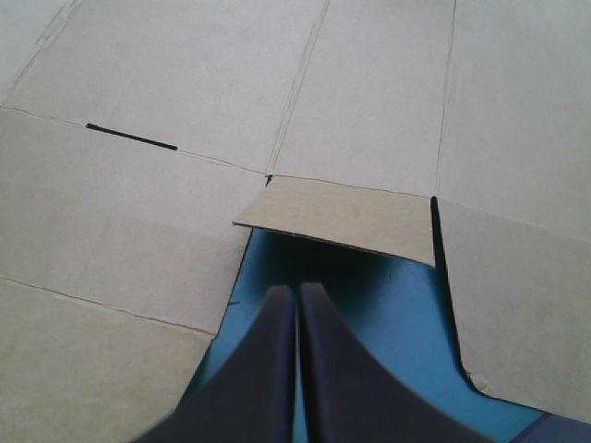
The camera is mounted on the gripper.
Please identify which of the surface at (490, 95) and the surface at (126, 411) is nearest the camera.
The surface at (126, 411) is nearer the lens.

Depth estimate for the surface at (530, 361), please. (in m)
Roughly 0.245 m from the viewpoint.

how far the surface at (132, 179) from the surface at (203, 360)
(in m)
Roughly 0.113 m.

As seen in the photo, which lies farther from the camera: the surface at (272, 80) or the surface at (132, 179)?
That would be the surface at (272, 80).

Tell me how far into the scene the surface at (360, 271) sits, measured from the camera. (in m)
The surface at (360, 271) sits about 0.258 m away.

Find the distance between the surface at (203, 360) and the camera. (in m)
That's 0.230 m.

how far is the surface at (530, 361) from the surface at (360, 271) in real life
(in m)
Roughly 0.100 m in a straight line.

